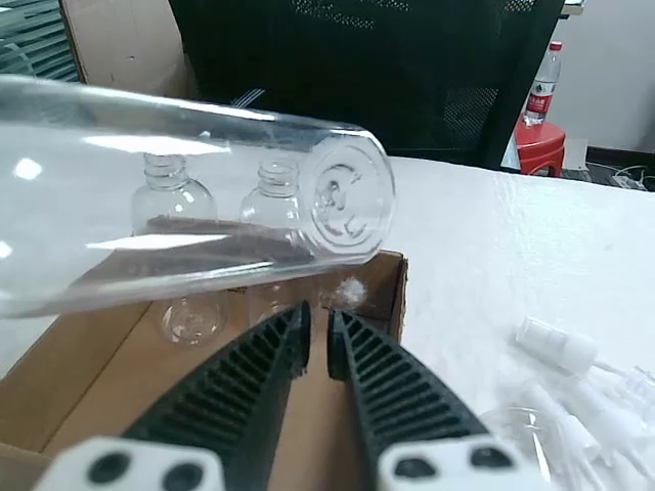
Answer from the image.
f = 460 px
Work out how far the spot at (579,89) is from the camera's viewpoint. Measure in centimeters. around 204.0cm
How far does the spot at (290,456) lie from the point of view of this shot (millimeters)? around 230mm
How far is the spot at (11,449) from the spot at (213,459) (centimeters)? around 14.7cm
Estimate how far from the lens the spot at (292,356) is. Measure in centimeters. around 12.1cm
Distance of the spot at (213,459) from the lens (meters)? around 0.074m
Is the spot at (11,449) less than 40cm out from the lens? yes
